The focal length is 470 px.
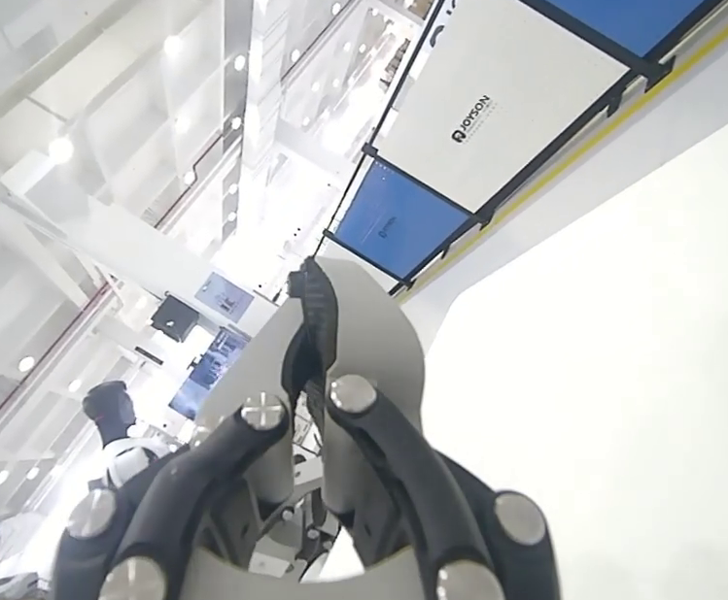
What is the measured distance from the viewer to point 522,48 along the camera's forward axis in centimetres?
225.8

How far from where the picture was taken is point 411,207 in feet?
11.350

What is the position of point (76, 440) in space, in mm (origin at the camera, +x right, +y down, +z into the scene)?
(-5320, 2604, 7554)

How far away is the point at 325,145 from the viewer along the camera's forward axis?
7.950 meters

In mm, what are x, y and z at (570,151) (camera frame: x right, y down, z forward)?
(1103, -804, 2489)

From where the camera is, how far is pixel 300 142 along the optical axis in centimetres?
788.5

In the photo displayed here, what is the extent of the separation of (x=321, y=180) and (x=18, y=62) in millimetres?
4854

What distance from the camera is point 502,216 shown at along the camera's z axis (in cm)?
297.4

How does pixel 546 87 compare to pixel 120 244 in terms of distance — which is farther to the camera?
pixel 120 244

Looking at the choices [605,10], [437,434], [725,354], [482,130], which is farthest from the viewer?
[482,130]

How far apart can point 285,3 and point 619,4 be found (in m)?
7.127

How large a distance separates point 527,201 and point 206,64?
6.527 m

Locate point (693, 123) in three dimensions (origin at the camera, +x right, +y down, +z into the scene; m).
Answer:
(1.151, -0.624, 1.671)

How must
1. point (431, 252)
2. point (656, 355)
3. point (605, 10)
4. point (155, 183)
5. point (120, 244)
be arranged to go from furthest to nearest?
point (155, 183) → point (120, 244) → point (431, 252) → point (605, 10) → point (656, 355)

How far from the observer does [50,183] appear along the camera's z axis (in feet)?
15.544

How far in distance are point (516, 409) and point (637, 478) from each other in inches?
6.50

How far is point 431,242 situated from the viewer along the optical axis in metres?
3.705

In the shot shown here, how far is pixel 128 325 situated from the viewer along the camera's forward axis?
7.636 metres

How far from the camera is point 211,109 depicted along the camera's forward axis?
7555 mm

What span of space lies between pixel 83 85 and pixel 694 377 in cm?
662.2

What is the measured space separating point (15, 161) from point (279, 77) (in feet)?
16.002

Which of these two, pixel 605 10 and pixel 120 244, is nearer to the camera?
pixel 605 10

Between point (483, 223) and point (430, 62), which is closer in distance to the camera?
point (430, 62)
